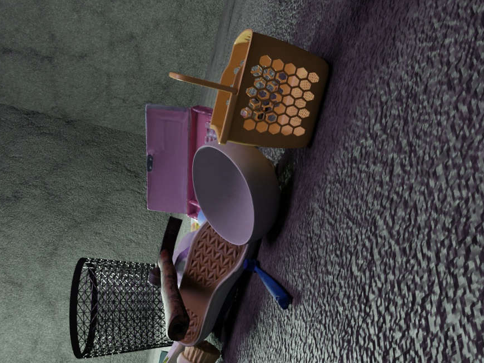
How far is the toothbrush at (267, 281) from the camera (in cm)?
59.1
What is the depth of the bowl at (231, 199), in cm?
64.3
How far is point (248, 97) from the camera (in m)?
0.55
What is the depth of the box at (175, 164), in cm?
97.3
